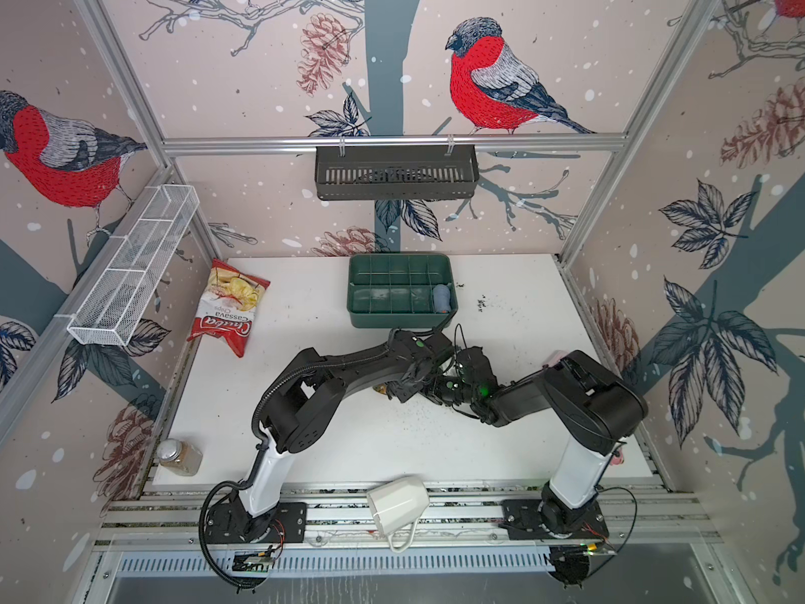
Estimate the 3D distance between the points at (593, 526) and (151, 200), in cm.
119.4
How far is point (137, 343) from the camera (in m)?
0.875
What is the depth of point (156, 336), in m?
0.945
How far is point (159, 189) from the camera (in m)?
0.897
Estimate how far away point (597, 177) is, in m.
1.038
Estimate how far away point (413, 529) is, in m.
0.725
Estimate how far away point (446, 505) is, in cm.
77.3
